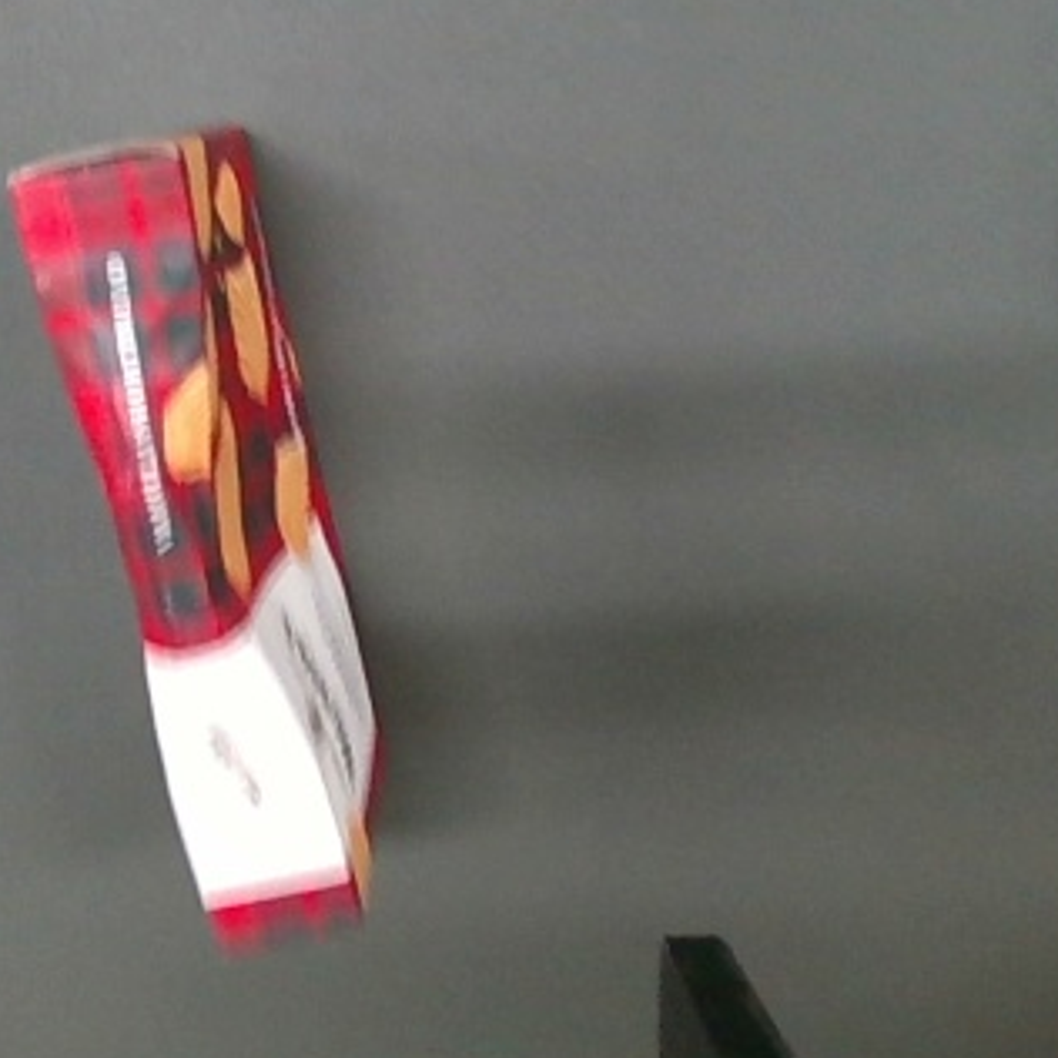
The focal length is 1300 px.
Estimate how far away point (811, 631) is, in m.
0.433
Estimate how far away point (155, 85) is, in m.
0.385
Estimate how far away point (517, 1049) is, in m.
0.487
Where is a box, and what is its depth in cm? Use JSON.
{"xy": [145, 249], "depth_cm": 30.5}
